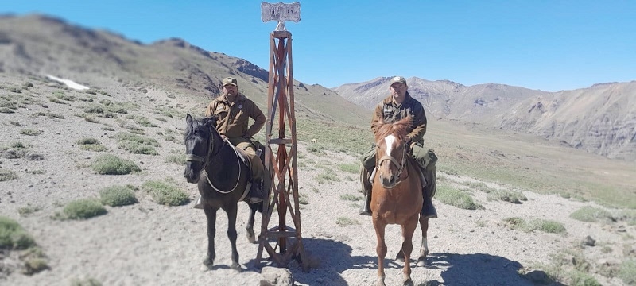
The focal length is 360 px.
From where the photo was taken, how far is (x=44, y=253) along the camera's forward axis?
246 cm

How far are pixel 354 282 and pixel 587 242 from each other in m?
6.01

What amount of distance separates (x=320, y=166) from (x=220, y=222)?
9.40m

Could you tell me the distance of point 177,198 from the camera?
9031 millimetres

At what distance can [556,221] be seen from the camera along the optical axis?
1059cm

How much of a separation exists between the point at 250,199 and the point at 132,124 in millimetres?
16606

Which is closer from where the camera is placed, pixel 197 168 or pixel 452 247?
pixel 197 168

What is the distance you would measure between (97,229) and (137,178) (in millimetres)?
8490

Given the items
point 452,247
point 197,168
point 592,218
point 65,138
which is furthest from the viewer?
point 65,138

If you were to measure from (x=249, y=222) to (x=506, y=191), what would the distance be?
519 inches

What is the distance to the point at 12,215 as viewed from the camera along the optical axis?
294cm

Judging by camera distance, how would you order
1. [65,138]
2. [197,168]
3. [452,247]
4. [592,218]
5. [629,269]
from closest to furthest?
[197,168], [629,269], [452,247], [592,218], [65,138]

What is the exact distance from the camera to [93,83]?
8.43ft

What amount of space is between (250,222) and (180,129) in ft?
57.0

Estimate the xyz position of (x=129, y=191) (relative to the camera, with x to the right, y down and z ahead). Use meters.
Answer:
(-3.17, 0.82, 5.99)

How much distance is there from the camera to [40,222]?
2.64 metres

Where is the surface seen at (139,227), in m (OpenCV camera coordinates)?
(-1.59, 0.75, 3.18)

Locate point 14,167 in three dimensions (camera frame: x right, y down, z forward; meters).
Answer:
(-8.01, 0.64, 9.43)

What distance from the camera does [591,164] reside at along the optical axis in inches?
2052

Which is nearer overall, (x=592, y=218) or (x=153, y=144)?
(x=592, y=218)

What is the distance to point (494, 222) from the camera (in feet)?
34.6

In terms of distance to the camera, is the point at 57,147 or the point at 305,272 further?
the point at 57,147

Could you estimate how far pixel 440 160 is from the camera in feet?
117
